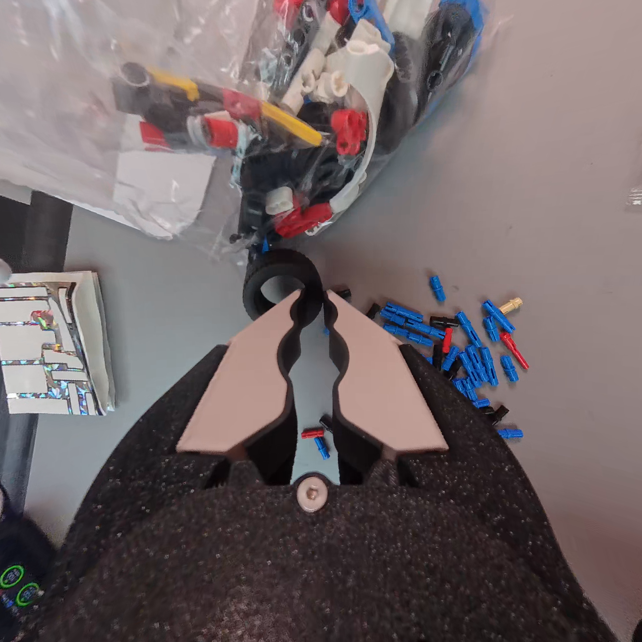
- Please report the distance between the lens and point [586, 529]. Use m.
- Around 0.173 m.
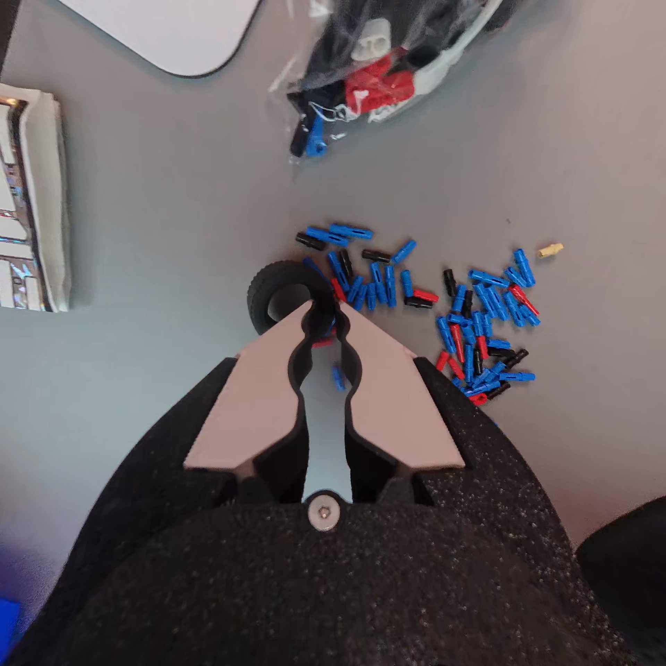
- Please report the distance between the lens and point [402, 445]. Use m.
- Around 0.068 m.
